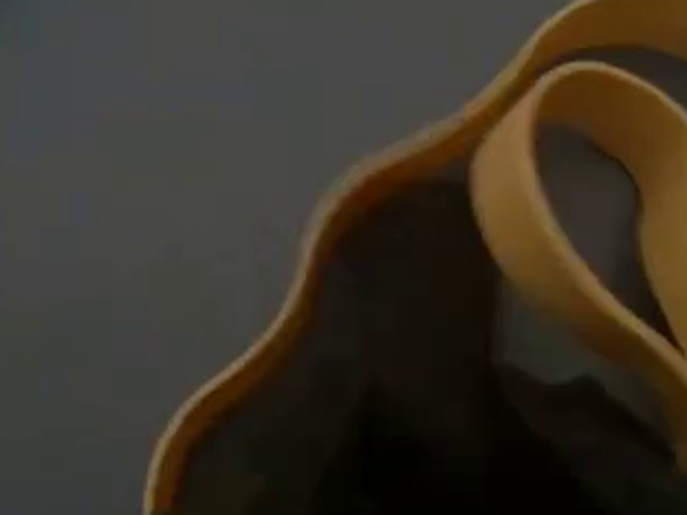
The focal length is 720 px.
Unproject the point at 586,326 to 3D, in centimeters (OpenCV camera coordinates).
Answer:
(3.5, 1.0, 10.1)

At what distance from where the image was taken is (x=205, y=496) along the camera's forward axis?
0.07 metres

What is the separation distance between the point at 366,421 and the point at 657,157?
65mm

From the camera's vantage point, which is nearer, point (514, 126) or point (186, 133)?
point (514, 126)

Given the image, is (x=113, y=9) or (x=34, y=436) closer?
(x=34, y=436)

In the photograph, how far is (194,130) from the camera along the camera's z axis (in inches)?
5.51

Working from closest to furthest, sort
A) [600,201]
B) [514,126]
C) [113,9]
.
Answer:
[514,126] → [600,201] → [113,9]

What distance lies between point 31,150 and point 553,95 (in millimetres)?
98

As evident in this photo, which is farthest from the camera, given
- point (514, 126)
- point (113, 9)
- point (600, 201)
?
point (113, 9)

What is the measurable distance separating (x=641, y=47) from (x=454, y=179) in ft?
0.16

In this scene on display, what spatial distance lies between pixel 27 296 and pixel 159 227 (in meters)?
0.03

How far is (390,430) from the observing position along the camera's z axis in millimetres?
108

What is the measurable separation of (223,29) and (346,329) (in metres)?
0.07

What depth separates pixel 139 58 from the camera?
14.6cm

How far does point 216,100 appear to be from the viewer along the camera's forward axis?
0.466 feet

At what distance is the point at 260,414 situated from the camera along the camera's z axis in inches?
4.53

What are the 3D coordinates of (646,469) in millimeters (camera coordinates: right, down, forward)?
(31, 21, 70)

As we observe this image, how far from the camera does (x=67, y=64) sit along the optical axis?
5.76 inches

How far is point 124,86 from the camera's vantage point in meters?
0.14

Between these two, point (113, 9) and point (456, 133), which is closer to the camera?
point (456, 133)

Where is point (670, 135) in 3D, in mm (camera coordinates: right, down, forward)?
(53, -20, 115)

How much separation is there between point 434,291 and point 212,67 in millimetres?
67

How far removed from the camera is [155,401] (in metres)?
0.12
